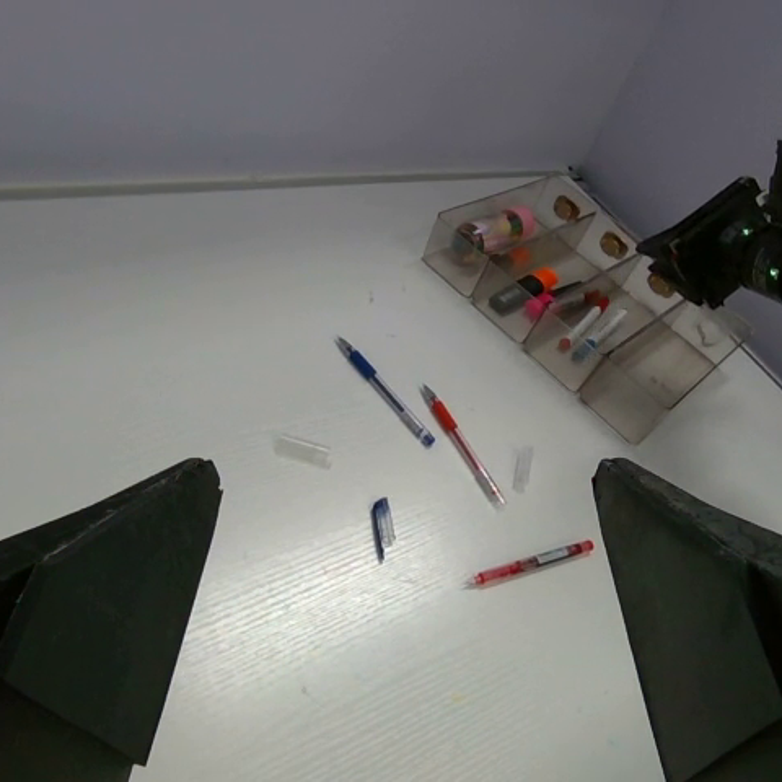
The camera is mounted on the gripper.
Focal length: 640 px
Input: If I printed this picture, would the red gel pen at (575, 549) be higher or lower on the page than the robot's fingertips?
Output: lower
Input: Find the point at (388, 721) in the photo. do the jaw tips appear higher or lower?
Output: higher
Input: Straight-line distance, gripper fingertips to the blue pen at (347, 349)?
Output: 0.440 m
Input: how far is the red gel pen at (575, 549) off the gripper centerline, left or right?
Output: right by 0.124 m
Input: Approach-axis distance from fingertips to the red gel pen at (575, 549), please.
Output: 0.147 m
